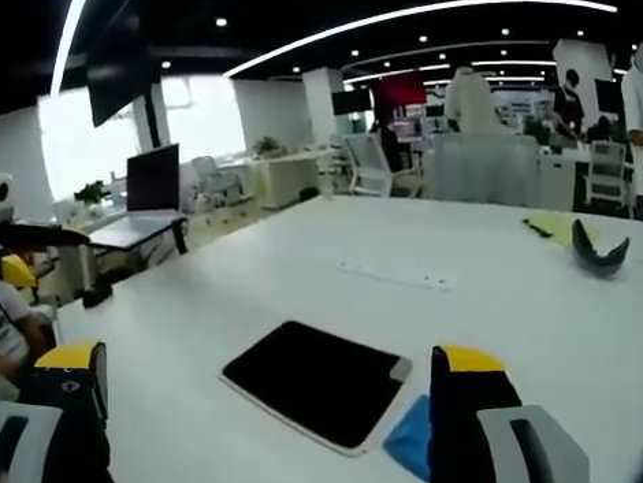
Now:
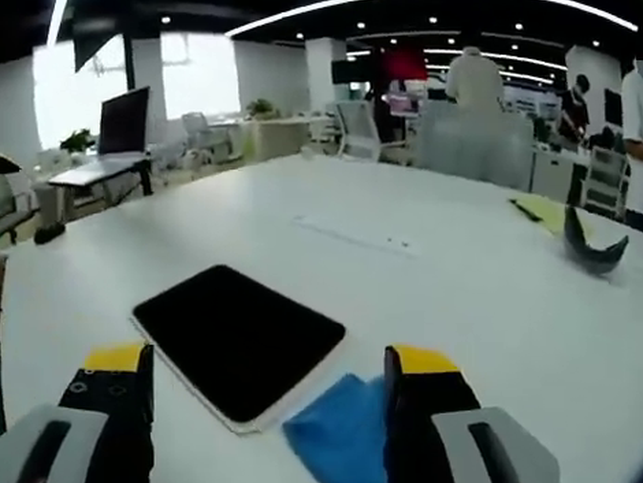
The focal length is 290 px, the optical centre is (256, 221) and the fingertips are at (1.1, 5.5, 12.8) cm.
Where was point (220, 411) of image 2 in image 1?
[331, 442]
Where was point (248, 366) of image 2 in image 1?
[342, 403]
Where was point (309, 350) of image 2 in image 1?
[387, 384]
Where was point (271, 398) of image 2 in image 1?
[369, 425]
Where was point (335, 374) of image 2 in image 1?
[412, 397]
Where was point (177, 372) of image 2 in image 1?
[283, 419]
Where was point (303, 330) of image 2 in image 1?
[377, 369]
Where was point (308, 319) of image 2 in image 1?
[379, 358]
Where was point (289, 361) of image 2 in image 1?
[374, 395]
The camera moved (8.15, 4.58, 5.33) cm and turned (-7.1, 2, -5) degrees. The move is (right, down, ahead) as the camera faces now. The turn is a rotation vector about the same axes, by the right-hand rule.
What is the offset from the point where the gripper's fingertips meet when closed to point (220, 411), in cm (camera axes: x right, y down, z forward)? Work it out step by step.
Match in image 1: (331, 442)
Lens distortion: too large to triangulate
Depth ≈ 20.8 cm
Right of the camera ≈ -3.0 cm
Down from the camera ≈ 16.3 cm
Offset = (right, down, depth) - fingertips = (-3.0, 16.3, 20.8) - (1.1, 5.5, 12.8) = (-4.1, 10.8, 8.0) cm
Between the fingers? no
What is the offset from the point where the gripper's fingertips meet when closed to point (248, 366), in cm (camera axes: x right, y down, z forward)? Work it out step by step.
Match in image 1: (342, 403)
Lens distortion: too large to triangulate
Depth ≈ 25.5 cm
Right of the camera ≈ -0.8 cm
Down from the camera ≈ 14.0 cm
Offset = (right, down, depth) - fingertips = (-0.8, 14.0, 25.5) - (1.1, 5.5, 12.8) = (-1.9, 8.5, 12.7) cm
Between the fingers? no
